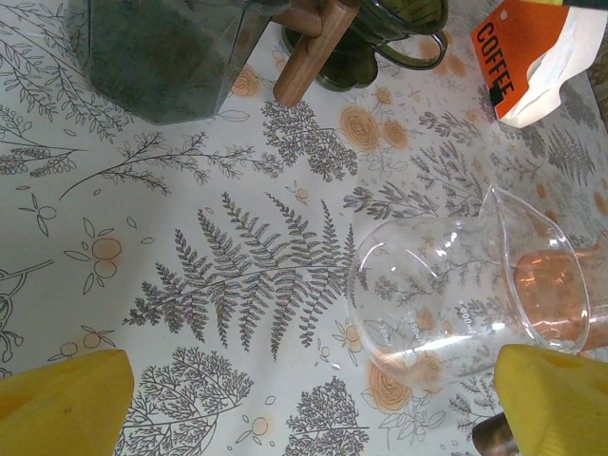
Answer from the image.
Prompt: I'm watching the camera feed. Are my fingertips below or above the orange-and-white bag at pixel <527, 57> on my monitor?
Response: below

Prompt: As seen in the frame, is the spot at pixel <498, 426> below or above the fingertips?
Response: below

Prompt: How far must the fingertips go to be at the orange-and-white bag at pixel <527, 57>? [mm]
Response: 449 mm

